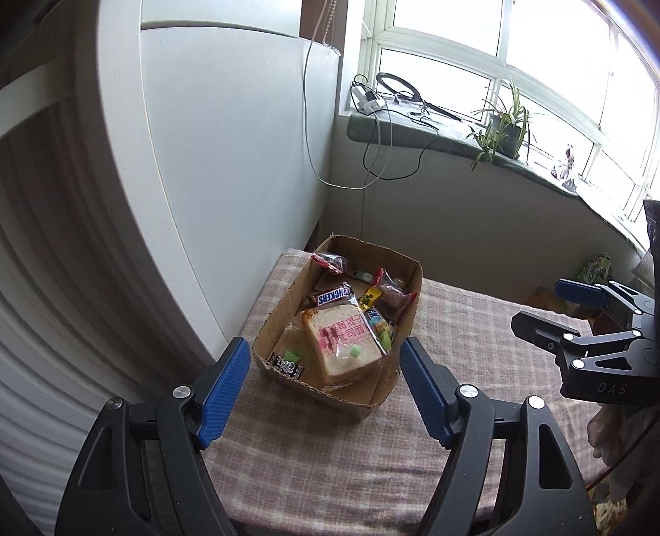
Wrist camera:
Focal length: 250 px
Picture-wise, does getting the cardboard box seen at [367, 393] to the potted plant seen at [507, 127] require moving it down or up?
=> up
Should the potted plant be slid right or left to be centred horizontally, assuming the camera doesn't move?
=> left
Is the bagged bread slice less wide than 20 cm? Write 1 for yes and 0 for no.
=> 1
To get the potted plant over to the bagged bread slice, would it have to go right or left in the image?
=> left
In the image, should the potted plant move up or down to reach the bagged bread slice?
=> down
